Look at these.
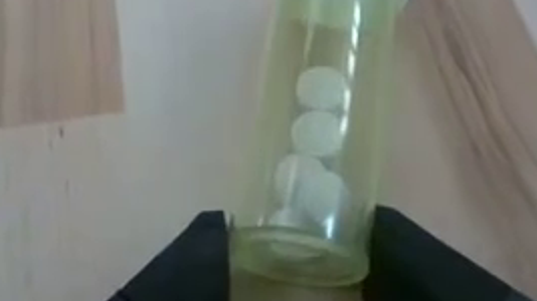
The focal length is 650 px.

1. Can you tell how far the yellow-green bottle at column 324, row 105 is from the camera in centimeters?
The yellow-green bottle at column 324, row 105 has a depth from the camera of 11.1 cm.
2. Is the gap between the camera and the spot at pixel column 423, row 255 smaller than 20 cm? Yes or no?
yes
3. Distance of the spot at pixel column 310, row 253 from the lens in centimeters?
The spot at pixel column 310, row 253 is at a depth of 10.2 cm.
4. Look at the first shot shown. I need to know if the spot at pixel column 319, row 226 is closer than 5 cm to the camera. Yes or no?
no
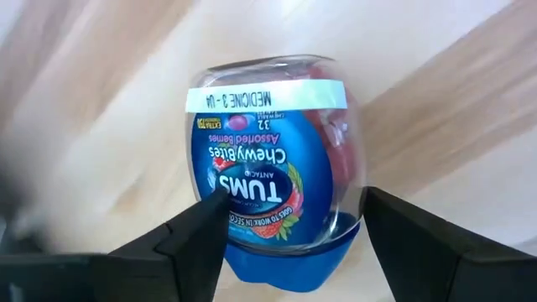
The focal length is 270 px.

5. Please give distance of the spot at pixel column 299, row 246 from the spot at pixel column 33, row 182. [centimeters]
From the spot at pixel column 299, row 246 to the spot at pixel column 33, row 182 it is 19.0 cm.
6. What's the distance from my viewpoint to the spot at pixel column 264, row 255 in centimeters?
From the lens, the spot at pixel column 264, row 255 is about 10.1 cm away.
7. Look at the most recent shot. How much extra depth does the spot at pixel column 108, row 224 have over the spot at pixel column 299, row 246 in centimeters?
Along the optical axis, the spot at pixel column 108, row 224 is offset behind the spot at pixel column 299, row 246 by 7.8 cm.
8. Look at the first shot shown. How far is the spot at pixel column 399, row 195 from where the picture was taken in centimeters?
Seen from the camera, the spot at pixel column 399, row 195 lies at a depth of 12.2 cm.
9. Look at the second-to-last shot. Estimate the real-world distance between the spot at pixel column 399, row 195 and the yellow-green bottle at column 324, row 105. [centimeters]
The vector from the spot at pixel column 399, row 195 to the yellow-green bottle at column 324, row 105 has a length of 2.4 cm.
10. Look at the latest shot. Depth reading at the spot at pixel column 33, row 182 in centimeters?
As far as I can tell, the spot at pixel column 33, row 182 is 18.1 cm from the camera.
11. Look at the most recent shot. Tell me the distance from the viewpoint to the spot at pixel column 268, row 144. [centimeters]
The spot at pixel column 268, row 144 lies at roughly 9.2 cm from the camera.
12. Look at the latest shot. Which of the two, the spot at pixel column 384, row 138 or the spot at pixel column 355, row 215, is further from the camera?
Comparing the spot at pixel column 355, row 215 and the spot at pixel column 384, row 138, the more distant object is the spot at pixel column 384, row 138.
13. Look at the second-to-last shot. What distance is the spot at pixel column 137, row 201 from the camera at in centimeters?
The spot at pixel column 137, row 201 is at a depth of 11.9 cm.
